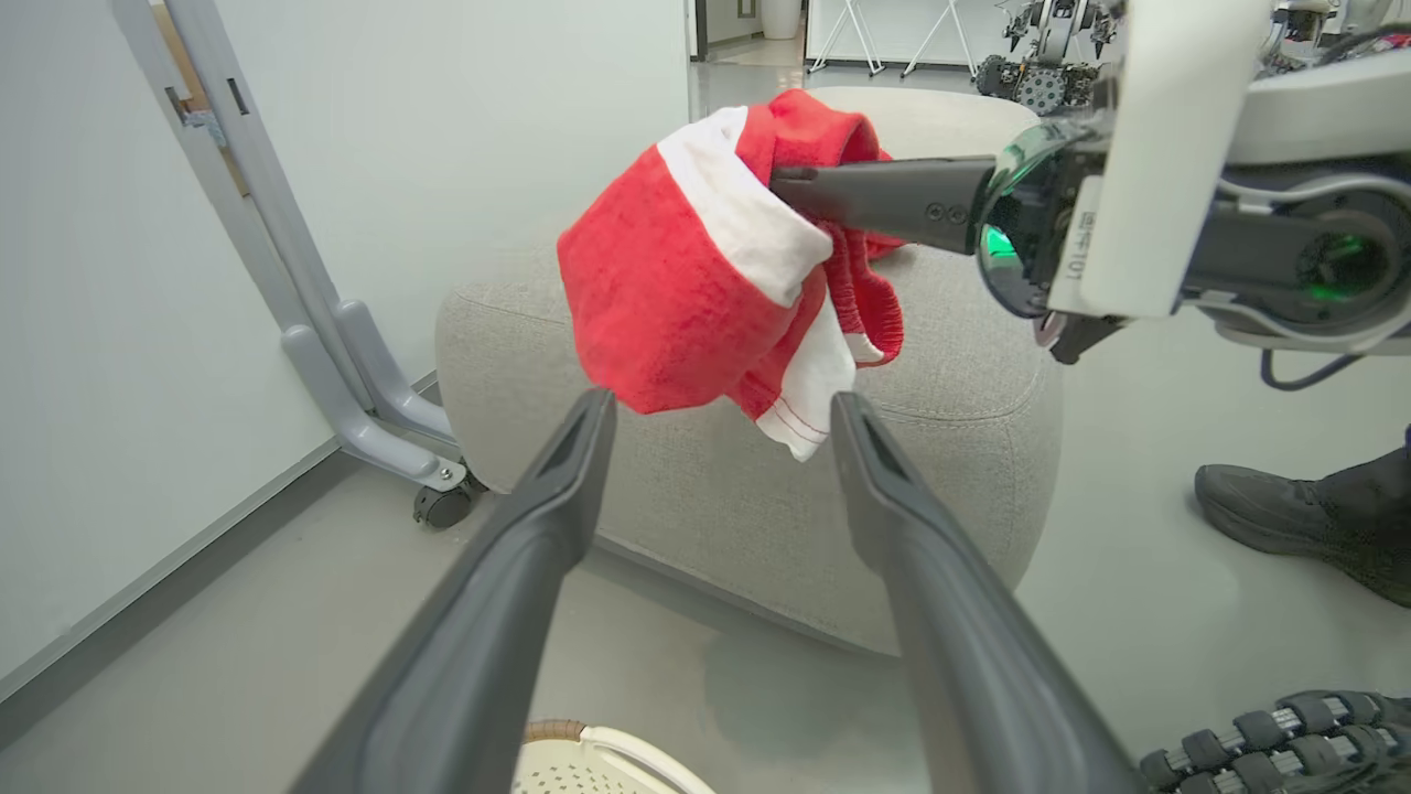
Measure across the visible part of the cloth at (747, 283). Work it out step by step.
Physical size ≈ 11.4 cm
Endpoints: (571, 313), (868, 263)
Size in the image = √((868 − 571)² + (313 − 263)²) = 301 px
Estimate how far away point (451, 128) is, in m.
0.751
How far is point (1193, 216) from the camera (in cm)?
11.2
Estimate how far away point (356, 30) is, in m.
0.605
